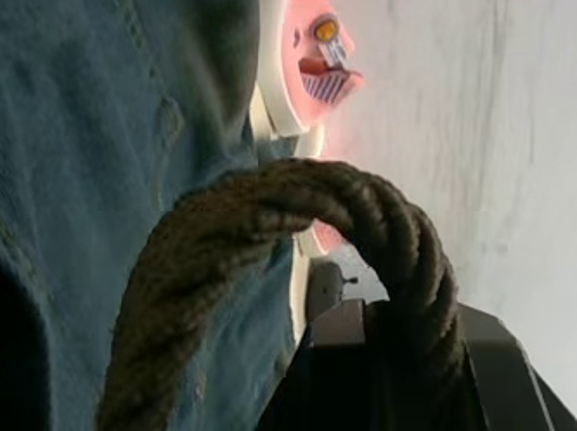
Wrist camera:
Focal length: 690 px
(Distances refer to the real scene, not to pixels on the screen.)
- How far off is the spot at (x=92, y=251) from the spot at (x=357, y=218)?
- 16.3 centimetres.
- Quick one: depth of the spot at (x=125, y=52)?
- 25.7 centimetres.
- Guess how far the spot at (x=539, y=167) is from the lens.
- 74.9 centimetres.
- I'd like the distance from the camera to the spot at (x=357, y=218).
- 7.2 centimetres.
